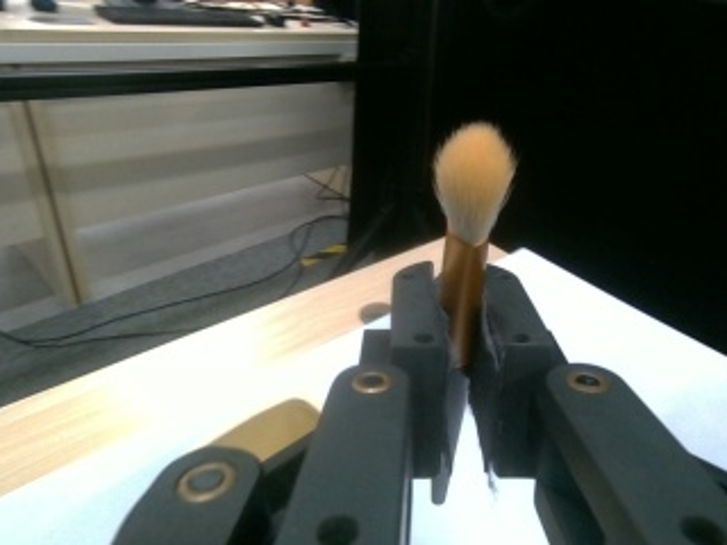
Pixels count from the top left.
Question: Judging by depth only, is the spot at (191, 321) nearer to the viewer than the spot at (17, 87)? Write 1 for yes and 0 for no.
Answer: 0

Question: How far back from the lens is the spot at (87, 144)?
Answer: 1.29 metres

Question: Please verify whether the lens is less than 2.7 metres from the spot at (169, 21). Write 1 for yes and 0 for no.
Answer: 1

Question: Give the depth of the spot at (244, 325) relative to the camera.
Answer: 0.51 metres

